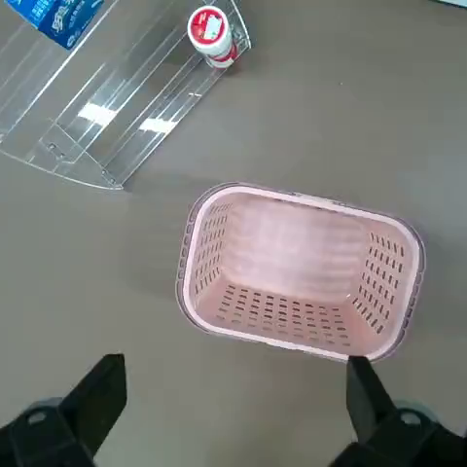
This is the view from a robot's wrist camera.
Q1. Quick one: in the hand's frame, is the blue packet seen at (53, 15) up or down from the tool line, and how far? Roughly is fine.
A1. Up: 24cm.

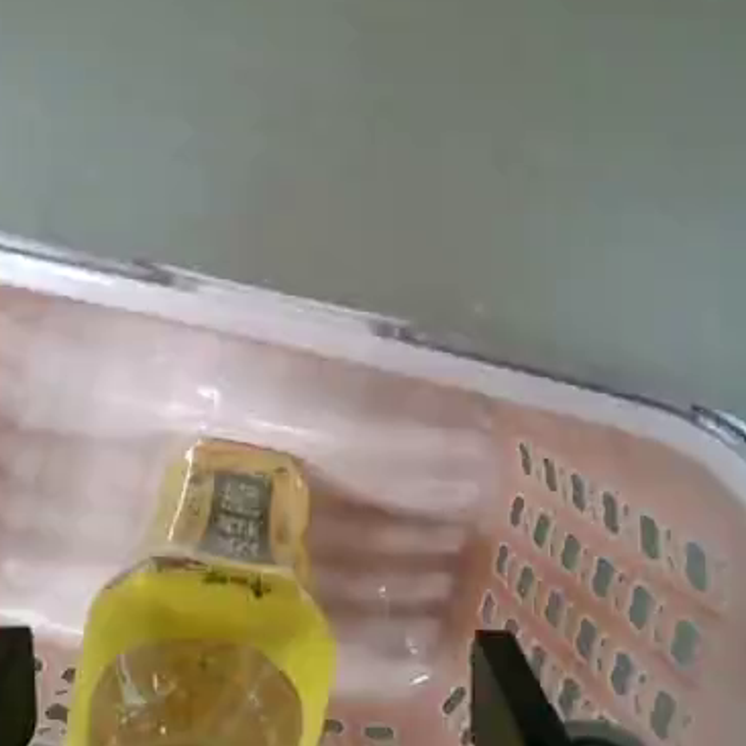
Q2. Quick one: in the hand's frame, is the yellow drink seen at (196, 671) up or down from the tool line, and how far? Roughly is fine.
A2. Down: 1cm.

